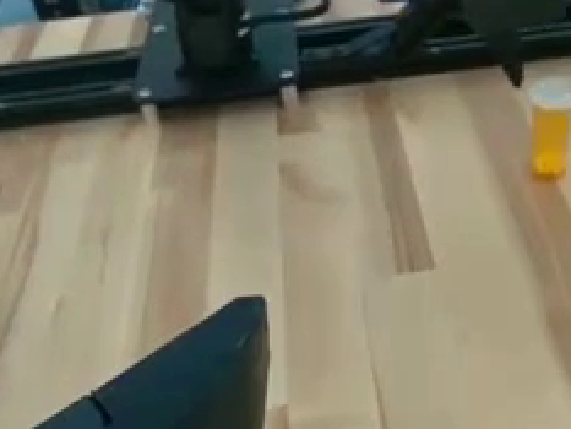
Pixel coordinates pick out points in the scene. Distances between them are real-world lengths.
Euclidean the spot at pixel <403, 33>–the spot at pixel <82, 33> ... 12.3 inches
measured depth of the spot at pixel <349, 158> ... 21.6 inches
nearest pick (the spot at pixel <82, 33>, the spot at pixel <403, 33>) ... the spot at pixel <403, 33>
the spot at pixel <109, 194>–the spot at pixel <42, 118> distance ... 4.9 inches
